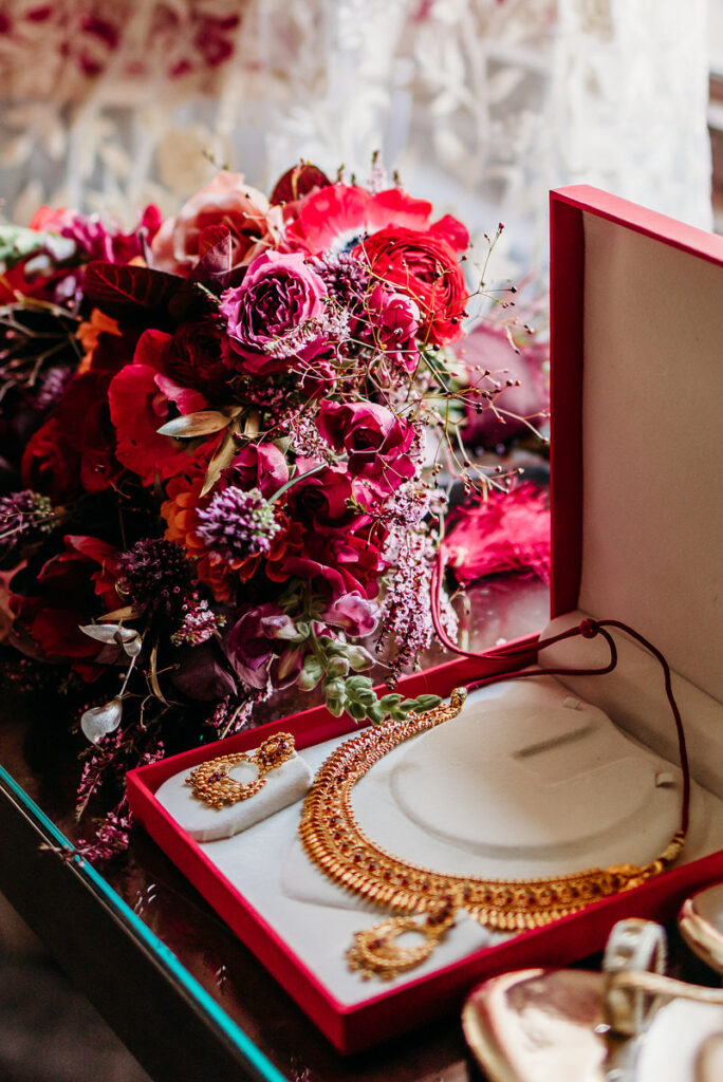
Q1. Of the two, the gold earring near (229,786) and the pink garden rose near (217,213), which one is farther back?
A1. the pink garden rose

Q2. How far back from the lens is the gold necklace near (425,883)?
A2. 69.7cm

Q3. what depth is the magenta flower near (276,314) at
A3. 76.1cm

Q4. please estimate depth for the surface at (187,909)
A4. 71.2cm

Q5. i need the depth for the surface at (209,357)
A5. 79.1cm

Q6. 37cm — is the surface at (408,586) closer than that to the camera?
A6. no

Q7. If I drew a straight line from the gold necklace near (425,883) to the pink garden rose near (217,213), how long would it be?
A7. 36.4cm

Q8. how far away is the gold earring near (229,786) from the magenta flower near (276,314)
A8. 21.1cm

